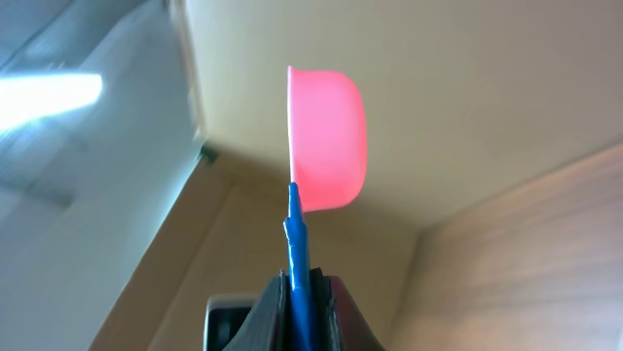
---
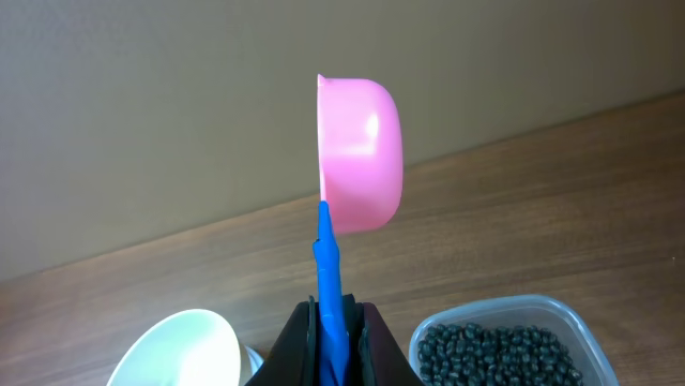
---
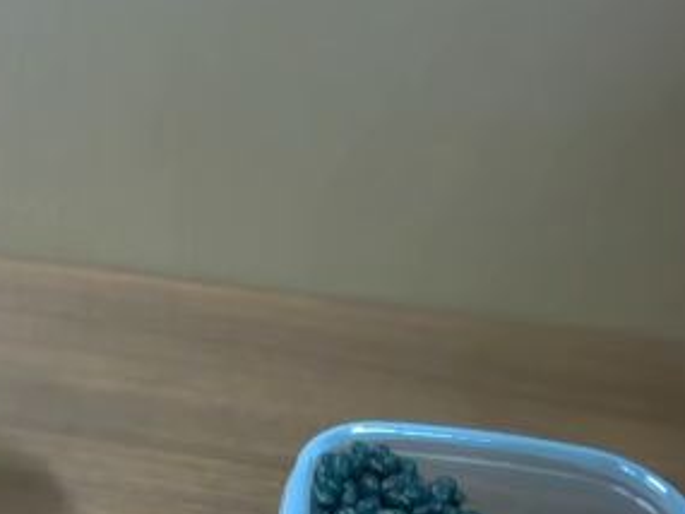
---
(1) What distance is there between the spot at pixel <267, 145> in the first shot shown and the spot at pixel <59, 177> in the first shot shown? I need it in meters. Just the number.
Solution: 2.05
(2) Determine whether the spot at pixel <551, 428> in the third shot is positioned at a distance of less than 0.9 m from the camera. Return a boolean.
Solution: True
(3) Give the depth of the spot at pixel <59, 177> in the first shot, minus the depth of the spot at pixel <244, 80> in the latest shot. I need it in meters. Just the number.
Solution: 1.59
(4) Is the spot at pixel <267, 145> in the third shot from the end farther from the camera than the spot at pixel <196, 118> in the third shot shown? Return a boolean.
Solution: True
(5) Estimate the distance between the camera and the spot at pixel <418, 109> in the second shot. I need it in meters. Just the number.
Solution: 0.53
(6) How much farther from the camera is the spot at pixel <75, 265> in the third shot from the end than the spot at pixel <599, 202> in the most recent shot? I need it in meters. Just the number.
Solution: 1.40
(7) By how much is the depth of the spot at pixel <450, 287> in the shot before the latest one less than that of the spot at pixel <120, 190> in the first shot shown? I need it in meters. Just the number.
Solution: 1.77
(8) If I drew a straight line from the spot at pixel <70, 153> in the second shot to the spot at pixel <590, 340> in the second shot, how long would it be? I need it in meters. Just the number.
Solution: 0.71
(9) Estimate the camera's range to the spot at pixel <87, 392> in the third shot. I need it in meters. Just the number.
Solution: 0.46
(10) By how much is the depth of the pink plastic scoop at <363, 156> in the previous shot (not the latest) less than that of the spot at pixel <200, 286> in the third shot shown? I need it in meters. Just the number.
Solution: 0.50
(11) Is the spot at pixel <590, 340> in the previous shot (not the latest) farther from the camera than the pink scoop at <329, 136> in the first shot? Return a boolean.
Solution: True
